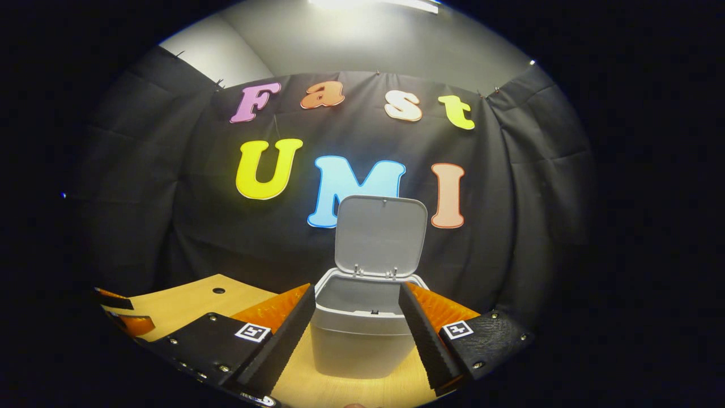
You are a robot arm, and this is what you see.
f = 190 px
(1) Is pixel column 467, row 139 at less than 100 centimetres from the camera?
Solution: Yes
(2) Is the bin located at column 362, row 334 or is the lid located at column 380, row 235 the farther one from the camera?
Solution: The lid
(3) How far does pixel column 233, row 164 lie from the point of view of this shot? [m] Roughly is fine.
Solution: About 0.63 metres
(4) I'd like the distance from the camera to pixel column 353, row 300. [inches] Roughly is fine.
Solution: About 16 inches
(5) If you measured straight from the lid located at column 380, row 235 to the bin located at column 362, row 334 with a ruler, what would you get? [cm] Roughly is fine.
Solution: About 25 centimetres
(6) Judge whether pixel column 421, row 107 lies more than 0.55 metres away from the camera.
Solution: Yes
